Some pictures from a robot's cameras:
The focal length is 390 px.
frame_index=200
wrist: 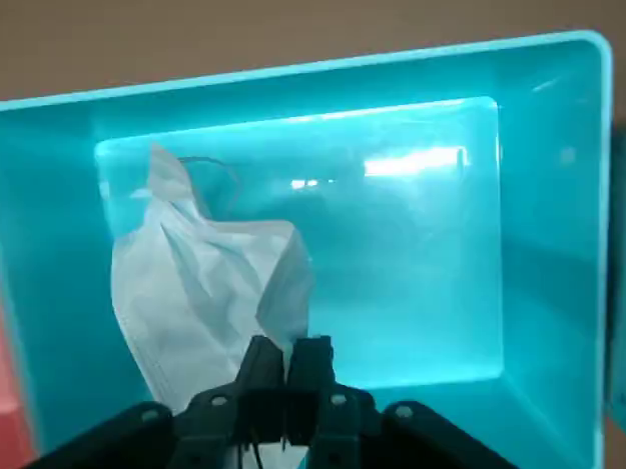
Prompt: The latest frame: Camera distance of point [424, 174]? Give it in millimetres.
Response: 282 mm

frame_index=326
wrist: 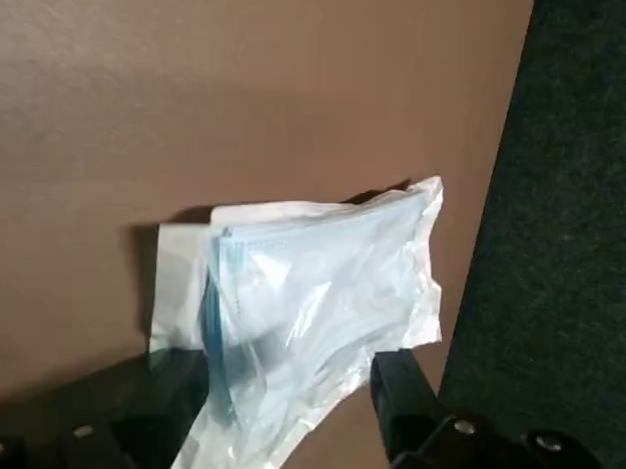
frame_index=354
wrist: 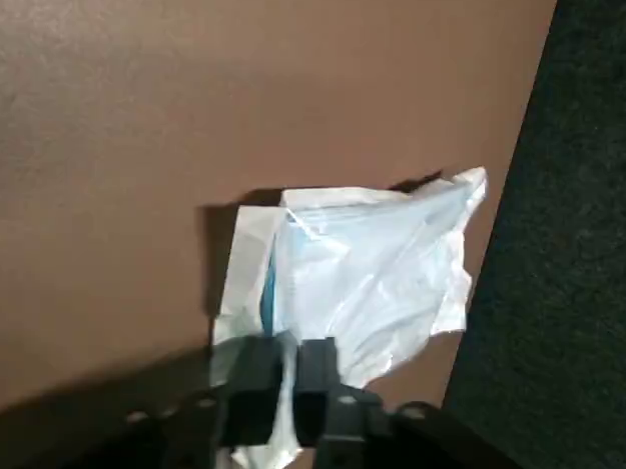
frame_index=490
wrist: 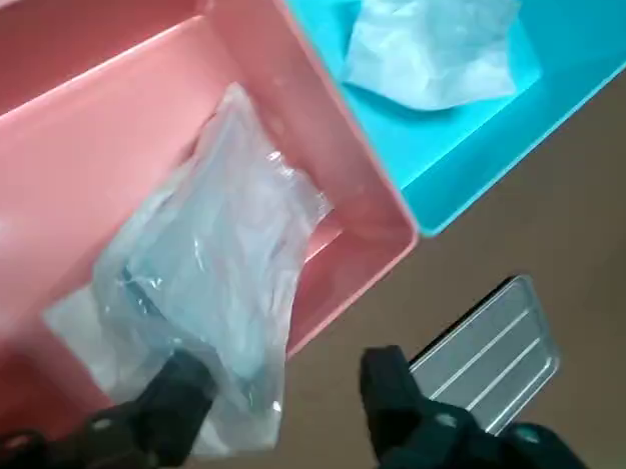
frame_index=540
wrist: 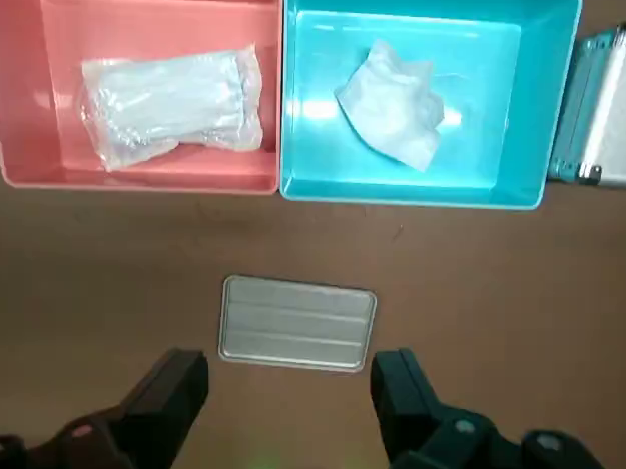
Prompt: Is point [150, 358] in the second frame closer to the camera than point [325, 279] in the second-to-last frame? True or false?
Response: true

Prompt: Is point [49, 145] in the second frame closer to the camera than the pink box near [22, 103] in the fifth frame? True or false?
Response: true

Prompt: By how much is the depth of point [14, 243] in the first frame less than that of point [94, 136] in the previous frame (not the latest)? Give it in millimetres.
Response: 60 mm

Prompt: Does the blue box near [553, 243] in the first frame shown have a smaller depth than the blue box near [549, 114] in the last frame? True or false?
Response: true

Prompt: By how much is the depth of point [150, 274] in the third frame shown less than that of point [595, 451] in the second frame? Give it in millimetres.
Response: 426 mm

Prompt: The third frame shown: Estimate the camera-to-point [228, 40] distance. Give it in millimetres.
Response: 122 mm

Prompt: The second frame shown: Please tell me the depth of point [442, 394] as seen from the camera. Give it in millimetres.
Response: 688 mm

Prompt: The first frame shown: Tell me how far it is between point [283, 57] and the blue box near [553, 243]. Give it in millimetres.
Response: 213 mm

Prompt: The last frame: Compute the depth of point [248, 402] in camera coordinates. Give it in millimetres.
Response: 652 mm

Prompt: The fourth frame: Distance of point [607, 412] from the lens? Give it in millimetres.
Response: 532 mm

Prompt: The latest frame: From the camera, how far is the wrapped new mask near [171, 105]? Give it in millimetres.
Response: 488 mm

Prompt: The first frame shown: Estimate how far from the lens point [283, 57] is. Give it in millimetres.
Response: 274 mm

